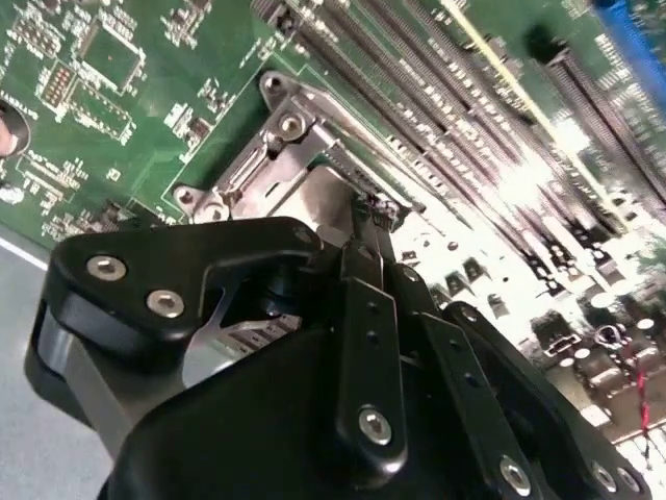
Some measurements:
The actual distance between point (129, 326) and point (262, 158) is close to 9.2 centimetres.
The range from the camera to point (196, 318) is 7.3 centimetres.
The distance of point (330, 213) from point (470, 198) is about 5.4 centimetres.
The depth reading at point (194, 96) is 14.0 centimetres.
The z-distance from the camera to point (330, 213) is 15.8 centimetres.
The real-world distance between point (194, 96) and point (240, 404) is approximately 11.3 centimetres.
